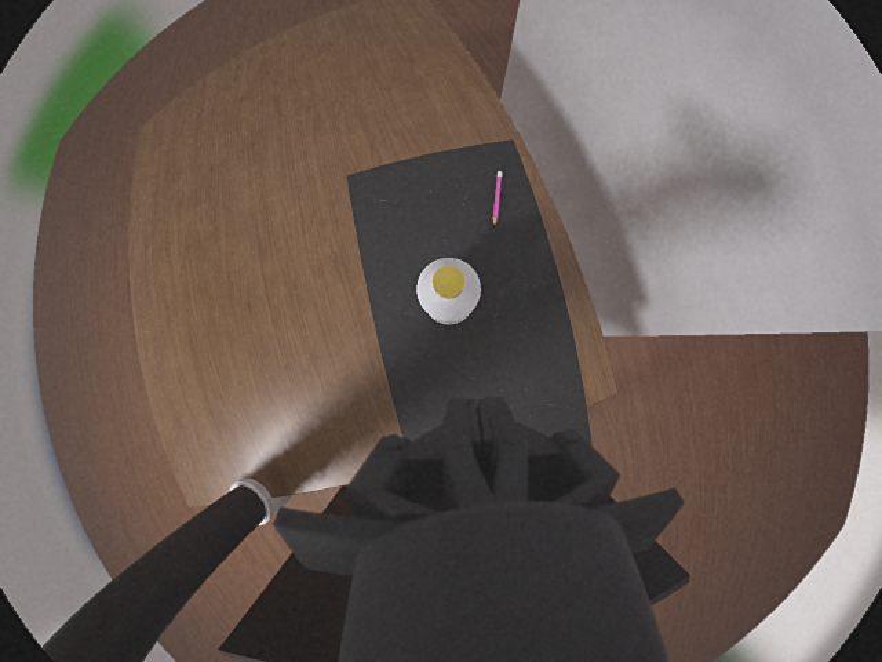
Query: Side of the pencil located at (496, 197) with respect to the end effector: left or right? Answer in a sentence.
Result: The side of the gripper that the pencil located at (496, 197) is on is the right.
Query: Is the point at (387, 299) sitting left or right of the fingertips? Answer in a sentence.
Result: Relative to the end effector, the point at (387, 299) falls on the left.
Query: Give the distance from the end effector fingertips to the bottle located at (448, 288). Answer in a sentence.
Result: The separation between the fingertips and the bottle located at (448, 288) measures 20.1cm.
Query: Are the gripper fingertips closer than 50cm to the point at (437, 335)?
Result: Yep
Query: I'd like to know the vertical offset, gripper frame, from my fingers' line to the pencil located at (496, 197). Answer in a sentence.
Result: Looking through the wrist camera, the vertical separation between the gripper's forward line and the pencil located at (496, 197) is 7.1cm up.
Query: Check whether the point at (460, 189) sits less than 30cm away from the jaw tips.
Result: Nope
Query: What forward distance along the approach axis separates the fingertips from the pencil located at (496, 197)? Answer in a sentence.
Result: In the gripper's forward direction, the gap from the tips to the pencil located at (496, 197) measures 39.7cm.
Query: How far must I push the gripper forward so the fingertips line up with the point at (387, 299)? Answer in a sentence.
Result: The point at (387, 299) lies ahead of the gripper tips, along the gripper axis, by 34.3cm.
